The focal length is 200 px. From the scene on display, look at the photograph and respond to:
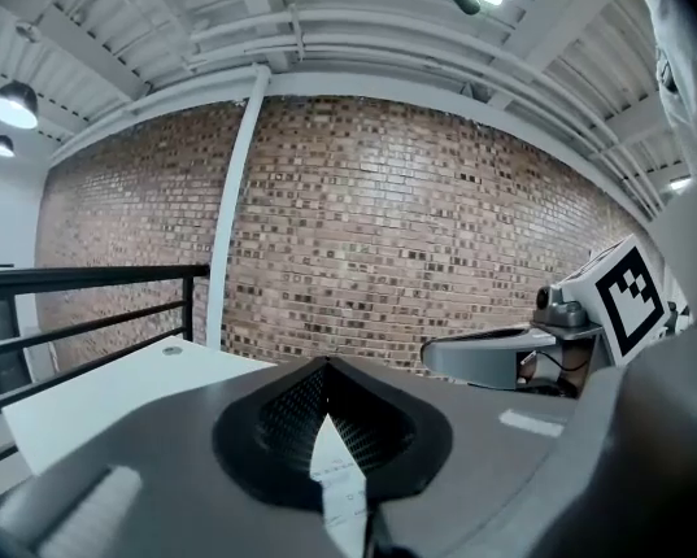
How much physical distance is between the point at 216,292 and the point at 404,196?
132.8cm

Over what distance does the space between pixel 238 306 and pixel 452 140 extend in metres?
1.93

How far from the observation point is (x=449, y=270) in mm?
1234

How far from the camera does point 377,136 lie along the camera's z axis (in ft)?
3.75

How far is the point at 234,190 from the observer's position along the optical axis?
0.98m

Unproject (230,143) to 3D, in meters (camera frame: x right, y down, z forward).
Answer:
(-0.852, -0.995, 1.087)

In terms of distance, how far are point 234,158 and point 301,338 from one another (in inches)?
48.25

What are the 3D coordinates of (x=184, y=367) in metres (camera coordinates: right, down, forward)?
(-0.447, 0.260, 0.417)

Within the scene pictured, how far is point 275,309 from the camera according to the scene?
3.955ft

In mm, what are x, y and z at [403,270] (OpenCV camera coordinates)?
(344, -51, 1221)

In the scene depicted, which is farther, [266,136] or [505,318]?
[505,318]

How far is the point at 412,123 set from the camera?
114.3 cm

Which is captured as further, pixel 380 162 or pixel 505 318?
pixel 505 318

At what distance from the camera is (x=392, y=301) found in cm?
123.3

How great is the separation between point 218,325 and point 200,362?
27.72 inches

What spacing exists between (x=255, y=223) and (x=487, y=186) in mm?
1668

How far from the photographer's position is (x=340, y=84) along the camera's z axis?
42.46 inches

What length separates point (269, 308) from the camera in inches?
47.37

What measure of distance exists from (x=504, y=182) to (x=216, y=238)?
2065mm

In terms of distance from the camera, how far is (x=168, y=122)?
1012mm
